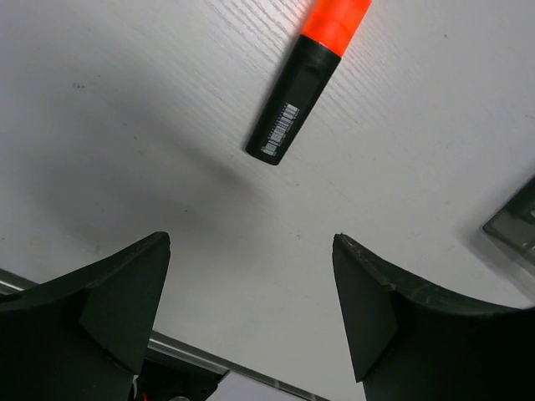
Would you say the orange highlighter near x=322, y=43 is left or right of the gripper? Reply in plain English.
Relative to the gripper, the orange highlighter near x=322, y=43 is on the right.
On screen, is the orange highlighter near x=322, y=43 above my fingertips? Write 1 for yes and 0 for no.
1.
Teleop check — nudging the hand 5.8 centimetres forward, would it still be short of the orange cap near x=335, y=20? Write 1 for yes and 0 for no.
1
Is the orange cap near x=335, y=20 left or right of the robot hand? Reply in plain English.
The orange cap near x=335, y=20 is positioned to the gripper's right.
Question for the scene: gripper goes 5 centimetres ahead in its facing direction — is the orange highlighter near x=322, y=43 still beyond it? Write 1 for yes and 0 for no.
1
